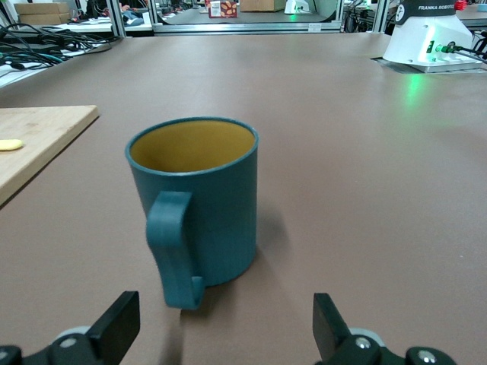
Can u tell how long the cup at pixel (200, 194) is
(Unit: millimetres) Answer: Estimated 117mm.
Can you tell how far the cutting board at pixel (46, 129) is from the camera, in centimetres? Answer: 40.5cm or so.
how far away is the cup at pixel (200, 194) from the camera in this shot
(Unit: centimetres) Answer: Looks like 15.7cm.
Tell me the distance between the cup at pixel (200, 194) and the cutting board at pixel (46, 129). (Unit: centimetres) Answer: I'd say 36.4cm.
